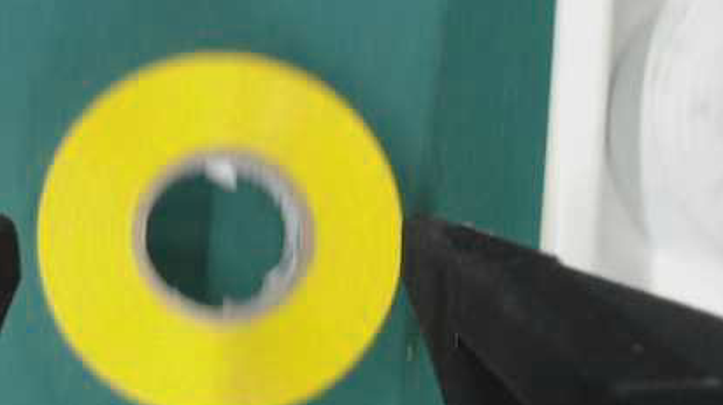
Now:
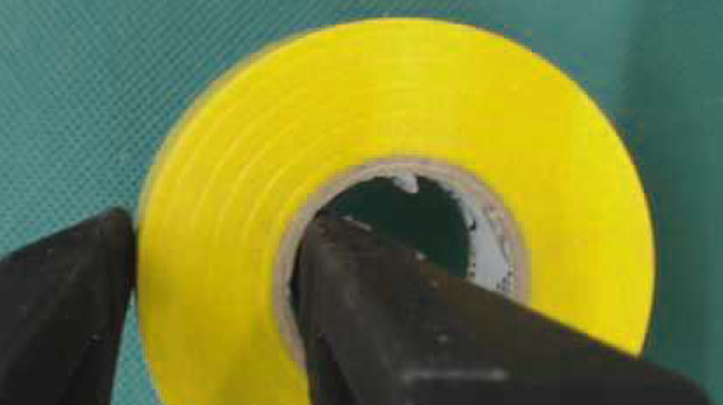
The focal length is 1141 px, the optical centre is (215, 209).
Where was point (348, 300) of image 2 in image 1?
on the gripper
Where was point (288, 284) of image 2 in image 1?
[151, 240]
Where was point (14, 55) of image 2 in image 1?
out of view
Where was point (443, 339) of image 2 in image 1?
on the gripper
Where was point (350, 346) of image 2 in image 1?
on the gripper
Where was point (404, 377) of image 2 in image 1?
on the gripper
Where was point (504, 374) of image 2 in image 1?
on the gripper
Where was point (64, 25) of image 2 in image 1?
out of view
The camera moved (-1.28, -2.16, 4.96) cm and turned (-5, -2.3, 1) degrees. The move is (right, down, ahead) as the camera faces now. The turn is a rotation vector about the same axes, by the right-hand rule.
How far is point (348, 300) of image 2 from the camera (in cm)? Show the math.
In image 1: it moves with the camera, so can't triangulate
Depth by eye ≈ 11.3 cm
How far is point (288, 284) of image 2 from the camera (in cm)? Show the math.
In image 1: (151, 240)
Lens distortion: small
With the camera's turn undone = (151, 240) rotated by (5, 2.3, -1) degrees = (197, 141)
Shift in y = 141 - 284 = -143 px
Pixels from centre = 141 - 209 = -68 px
Depth = (focal length × move down - pixels from centre × move ahead) / shift = (1141 × (-2.16) - (-68) × 4.96) / (-143) = (-2464.56 - (-337.28)) / (-143) = -2127.28 / (-143) = 14.9 cm
